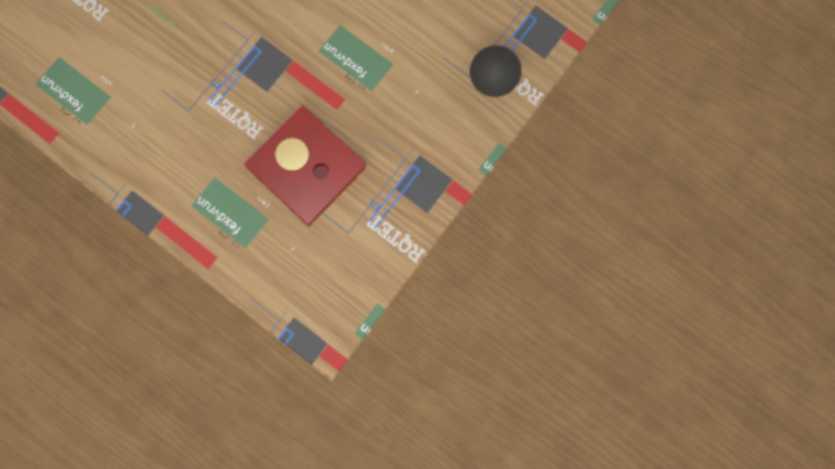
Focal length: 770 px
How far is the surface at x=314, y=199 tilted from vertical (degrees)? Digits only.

90

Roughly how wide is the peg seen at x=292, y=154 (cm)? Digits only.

4

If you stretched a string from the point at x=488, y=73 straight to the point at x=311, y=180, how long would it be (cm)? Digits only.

22

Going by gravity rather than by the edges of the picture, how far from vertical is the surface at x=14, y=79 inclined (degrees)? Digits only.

90

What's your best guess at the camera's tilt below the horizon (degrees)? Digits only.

81

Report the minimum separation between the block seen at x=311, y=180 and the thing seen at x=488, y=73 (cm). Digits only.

15

